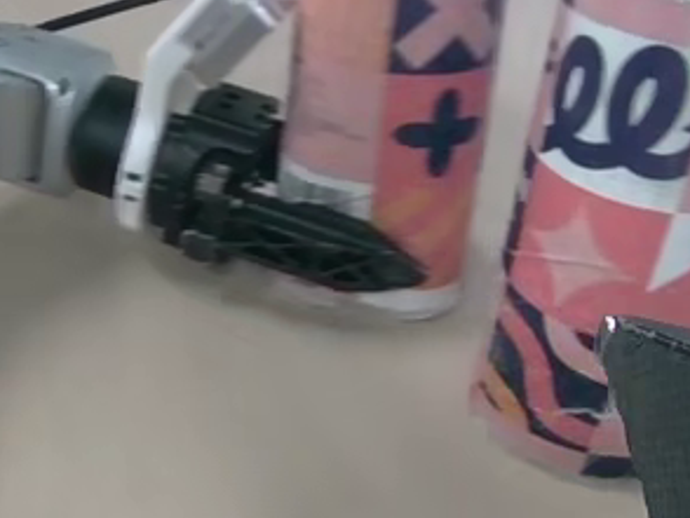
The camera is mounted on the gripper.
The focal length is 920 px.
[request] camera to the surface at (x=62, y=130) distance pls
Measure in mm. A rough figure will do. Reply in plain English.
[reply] Depth: 344 millimeters.
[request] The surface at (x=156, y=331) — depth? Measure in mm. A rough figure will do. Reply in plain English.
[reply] Approximately 333 millimeters.
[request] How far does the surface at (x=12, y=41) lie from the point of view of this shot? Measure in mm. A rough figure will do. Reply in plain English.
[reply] Roughly 341 millimeters from the viewpoint.
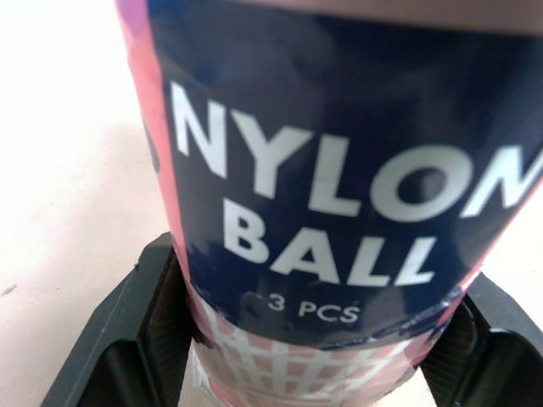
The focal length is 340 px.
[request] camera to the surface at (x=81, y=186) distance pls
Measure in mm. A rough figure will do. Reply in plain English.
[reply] Depth: 146 millimeters.
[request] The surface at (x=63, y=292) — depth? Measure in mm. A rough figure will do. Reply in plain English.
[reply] Approximately 110 millimeters.
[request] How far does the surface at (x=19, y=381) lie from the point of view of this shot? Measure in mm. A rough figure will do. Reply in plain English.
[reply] Roughly 90 millimeters from the viewpoint.
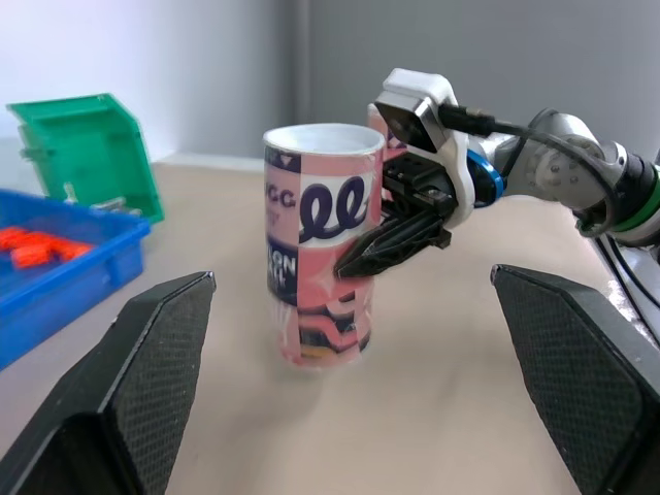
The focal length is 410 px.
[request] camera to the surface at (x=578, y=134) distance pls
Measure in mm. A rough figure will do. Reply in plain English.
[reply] Depth: 302 millimeters.
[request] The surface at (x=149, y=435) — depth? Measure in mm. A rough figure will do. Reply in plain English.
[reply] Approximately 65 millimeters.
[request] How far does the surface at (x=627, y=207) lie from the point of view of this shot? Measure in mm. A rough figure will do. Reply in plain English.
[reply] Roughly 315 millimeters from the viewpoint.
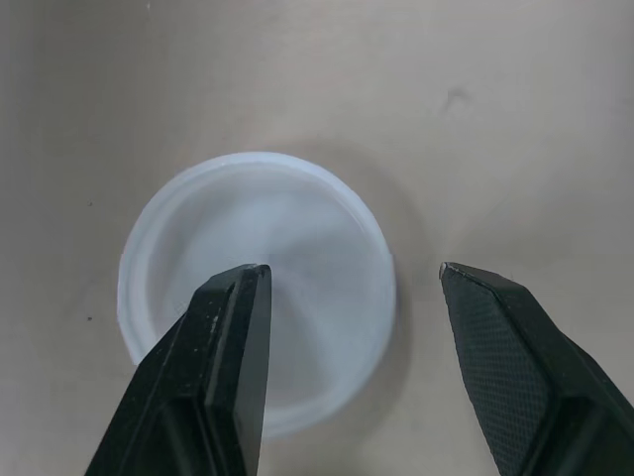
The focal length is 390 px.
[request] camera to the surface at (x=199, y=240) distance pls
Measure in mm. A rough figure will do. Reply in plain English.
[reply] Depth: 103 millimeters.
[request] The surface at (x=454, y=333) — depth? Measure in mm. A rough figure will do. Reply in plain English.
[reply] Approximately 99 millimeters.
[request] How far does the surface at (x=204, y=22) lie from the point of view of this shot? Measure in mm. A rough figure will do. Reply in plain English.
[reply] Roughly 111 millimeters from the viewpoint.
